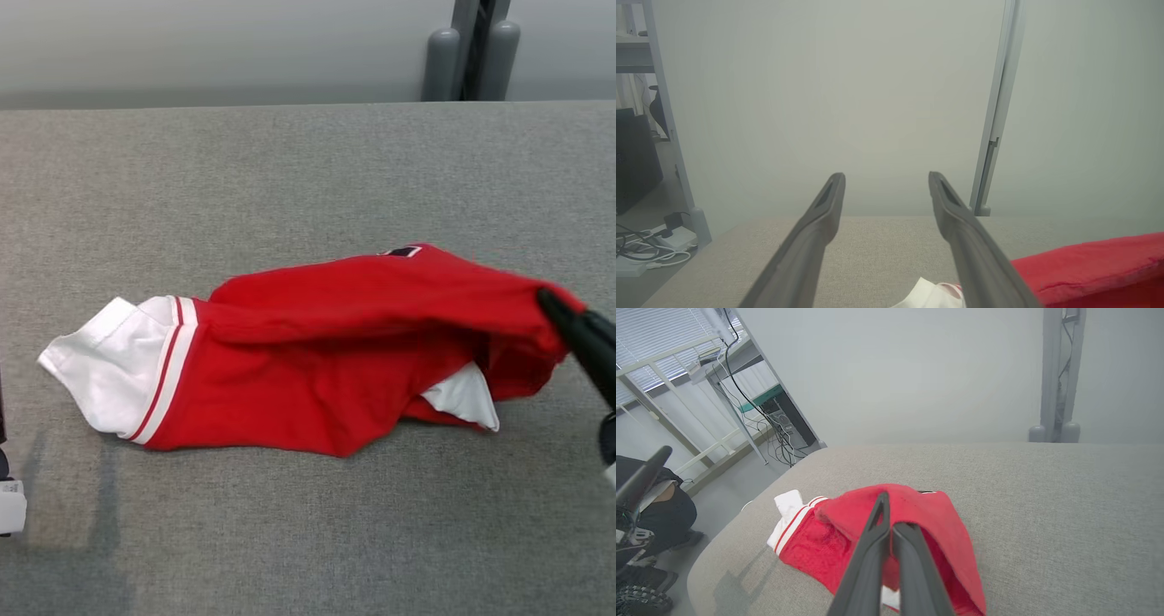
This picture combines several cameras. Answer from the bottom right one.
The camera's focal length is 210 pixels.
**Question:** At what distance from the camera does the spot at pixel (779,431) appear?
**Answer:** I'd say 169.4cm.

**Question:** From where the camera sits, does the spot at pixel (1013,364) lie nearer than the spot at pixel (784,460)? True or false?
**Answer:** true

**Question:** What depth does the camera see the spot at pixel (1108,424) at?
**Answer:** Depth: 49.1cm.

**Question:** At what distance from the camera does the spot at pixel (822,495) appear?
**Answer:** About 44.0cm from the camera.

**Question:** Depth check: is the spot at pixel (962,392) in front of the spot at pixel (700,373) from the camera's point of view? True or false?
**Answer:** true

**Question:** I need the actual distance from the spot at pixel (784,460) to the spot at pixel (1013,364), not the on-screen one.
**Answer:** Roughly 189.1cm in a straight line.

